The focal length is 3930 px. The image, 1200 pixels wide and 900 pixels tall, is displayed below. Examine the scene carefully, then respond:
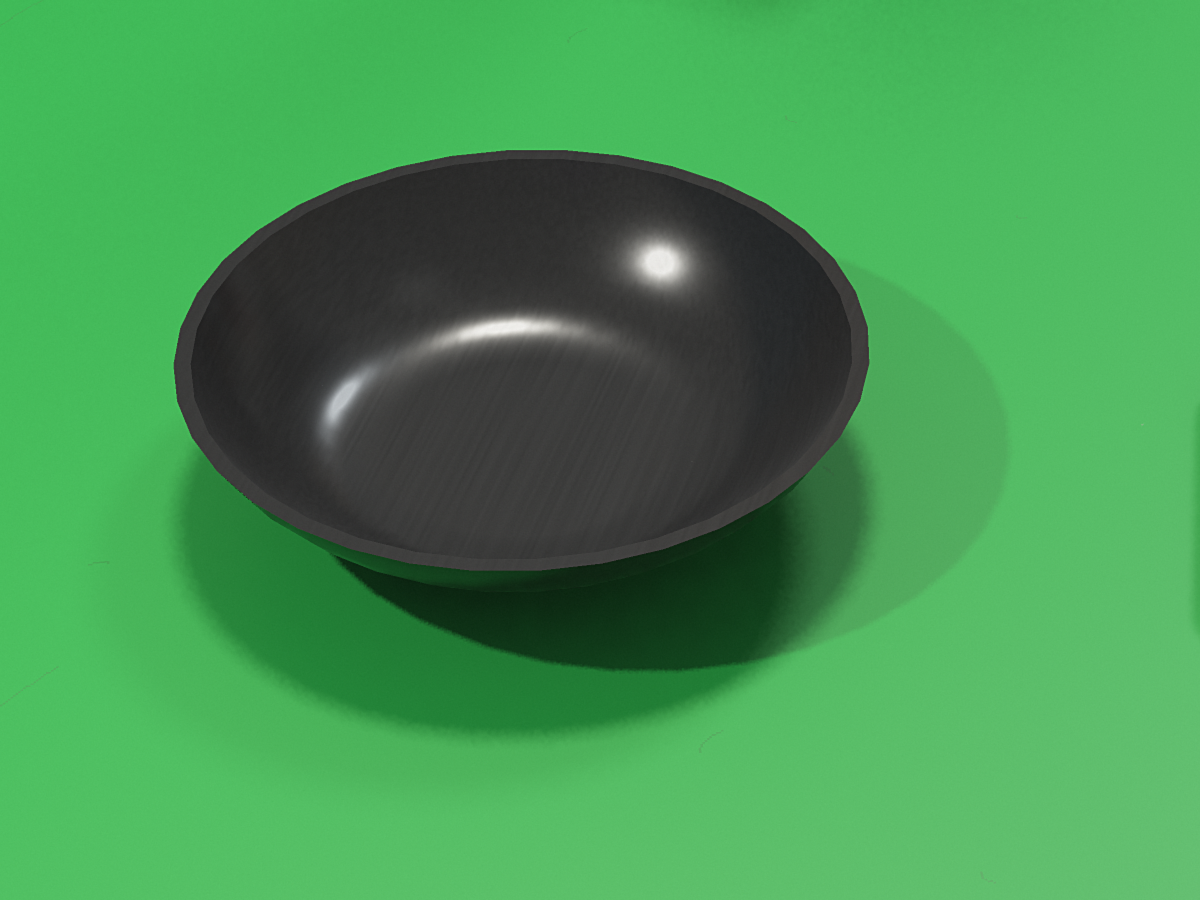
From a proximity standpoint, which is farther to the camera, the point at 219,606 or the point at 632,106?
the point at 632,106

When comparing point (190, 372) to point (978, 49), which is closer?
point (190, 372)

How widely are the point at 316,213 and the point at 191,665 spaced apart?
9.9 centimetres

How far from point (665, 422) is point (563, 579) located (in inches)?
2.65

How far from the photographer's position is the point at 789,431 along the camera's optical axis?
2.237ft

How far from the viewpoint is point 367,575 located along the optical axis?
675mm

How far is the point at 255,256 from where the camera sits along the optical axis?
705mm

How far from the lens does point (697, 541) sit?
64.3cm

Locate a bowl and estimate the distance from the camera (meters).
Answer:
(521, 367), 0.713 meters

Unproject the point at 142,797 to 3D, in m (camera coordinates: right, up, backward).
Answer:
(-0.074, -0.056, -0.633)

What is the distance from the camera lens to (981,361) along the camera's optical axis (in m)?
0.718

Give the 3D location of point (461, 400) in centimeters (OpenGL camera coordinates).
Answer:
(-2.5, 0.9, -70.6)

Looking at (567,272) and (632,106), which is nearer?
(567,272)

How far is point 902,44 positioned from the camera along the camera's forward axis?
801 mm

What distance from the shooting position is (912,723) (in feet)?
2.107

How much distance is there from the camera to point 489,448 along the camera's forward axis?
69.5 centimetres

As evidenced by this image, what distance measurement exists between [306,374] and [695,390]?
0.229 ft

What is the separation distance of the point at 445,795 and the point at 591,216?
13.8 centimetres
